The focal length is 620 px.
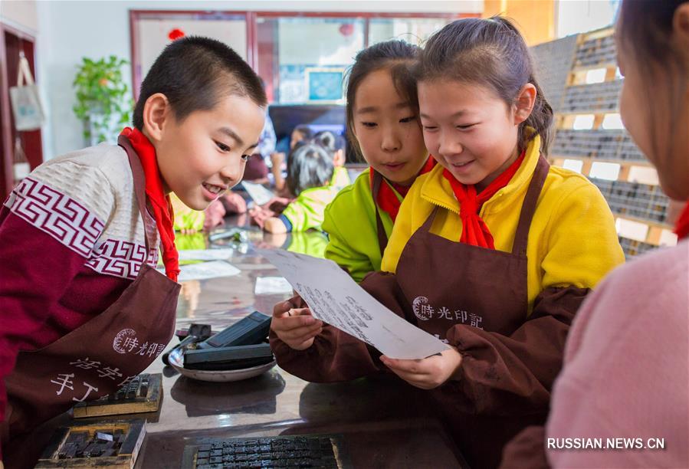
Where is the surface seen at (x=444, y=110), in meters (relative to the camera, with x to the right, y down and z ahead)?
(0.16, -0.20, 1.00)

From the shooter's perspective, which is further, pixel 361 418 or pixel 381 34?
pixel 381 34

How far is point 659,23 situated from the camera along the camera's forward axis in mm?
504

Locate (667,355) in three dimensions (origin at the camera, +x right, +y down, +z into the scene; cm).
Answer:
(22, 8, 42)

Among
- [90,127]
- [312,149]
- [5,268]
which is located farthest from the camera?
[90,127]

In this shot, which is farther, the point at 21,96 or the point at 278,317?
the point at 21,96

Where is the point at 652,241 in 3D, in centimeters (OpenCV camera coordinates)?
(113, 3, 226)

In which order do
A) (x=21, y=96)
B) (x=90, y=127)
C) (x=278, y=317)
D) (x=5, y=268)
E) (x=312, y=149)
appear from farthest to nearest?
(x=90, y=127)
(x=21, y=96)
(x=312, y=149)
(x=278, y=317)
(x=5, y=268)

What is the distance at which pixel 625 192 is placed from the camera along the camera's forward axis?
2.41m

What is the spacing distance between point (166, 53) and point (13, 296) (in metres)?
0.52

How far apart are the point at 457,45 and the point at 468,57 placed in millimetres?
30

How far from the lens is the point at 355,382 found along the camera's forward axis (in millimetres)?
1073

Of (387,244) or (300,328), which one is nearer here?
(300,328)

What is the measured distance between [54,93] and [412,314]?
254 inches

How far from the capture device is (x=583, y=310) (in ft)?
1.59

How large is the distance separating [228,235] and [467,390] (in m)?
1.84

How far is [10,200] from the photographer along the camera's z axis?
91 cm

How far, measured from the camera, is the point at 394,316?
0.81 m

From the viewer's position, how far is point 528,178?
993 millimetres

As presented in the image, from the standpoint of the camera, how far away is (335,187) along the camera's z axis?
3.10 meters

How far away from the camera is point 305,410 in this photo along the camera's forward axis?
3.15 feet

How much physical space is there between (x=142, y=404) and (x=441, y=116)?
657mm

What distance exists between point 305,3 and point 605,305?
6774 mm
